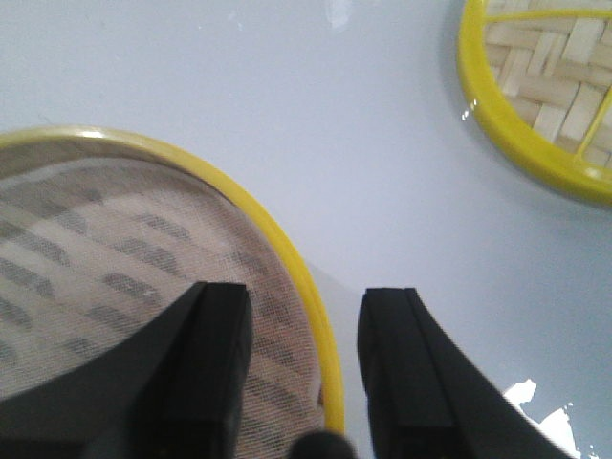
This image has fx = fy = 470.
When point 586,296 and point 460,442 are compared by distance to the camera, the closer is point 460,442.
Of point 491,241 and point 74,353, the camera is farther from point 491,241.
From where the picture was taken, point 229,147 is about 330 mm away.
From the look of it, point 491,312 is 288 mm from the camera.
